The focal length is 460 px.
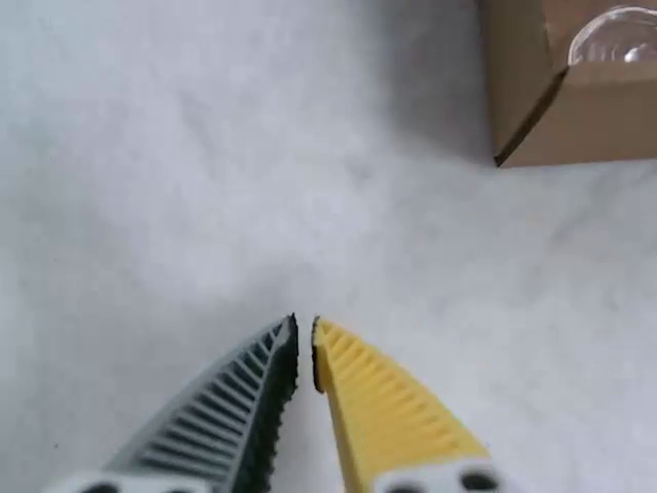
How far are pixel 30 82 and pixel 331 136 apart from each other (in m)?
0.139

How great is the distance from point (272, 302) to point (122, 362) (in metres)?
0.063

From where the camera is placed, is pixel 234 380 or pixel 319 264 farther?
pixel 319 264

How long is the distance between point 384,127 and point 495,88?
0.044 meters

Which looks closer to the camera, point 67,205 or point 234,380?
point 234,380

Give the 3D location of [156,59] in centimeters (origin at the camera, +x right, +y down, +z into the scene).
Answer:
(-7.6, -8.3, 20.5)

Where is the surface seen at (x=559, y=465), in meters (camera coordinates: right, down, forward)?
(0.078, 0.074, 0.158)

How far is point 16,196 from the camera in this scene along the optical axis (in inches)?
7.78

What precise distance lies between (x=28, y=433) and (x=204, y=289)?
8.8 cm

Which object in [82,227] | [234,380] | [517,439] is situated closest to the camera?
[234,380]

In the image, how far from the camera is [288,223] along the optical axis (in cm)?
18.6

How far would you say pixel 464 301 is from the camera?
0.568 ft

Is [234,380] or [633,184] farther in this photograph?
[633,184]

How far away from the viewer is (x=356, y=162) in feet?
0.618

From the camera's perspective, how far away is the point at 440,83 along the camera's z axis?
18.9 cm

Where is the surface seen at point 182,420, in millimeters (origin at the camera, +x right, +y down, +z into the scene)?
(-29, 34, 91)

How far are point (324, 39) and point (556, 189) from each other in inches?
4.45

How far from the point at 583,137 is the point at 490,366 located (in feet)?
0.278

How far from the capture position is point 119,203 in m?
0.194

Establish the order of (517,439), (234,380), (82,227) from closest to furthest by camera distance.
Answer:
(234,380) < (517,439) < (82,227)

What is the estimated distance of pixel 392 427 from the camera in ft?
0.294

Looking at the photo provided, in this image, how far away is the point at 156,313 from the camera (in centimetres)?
18.4

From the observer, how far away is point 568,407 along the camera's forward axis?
0.529 ft
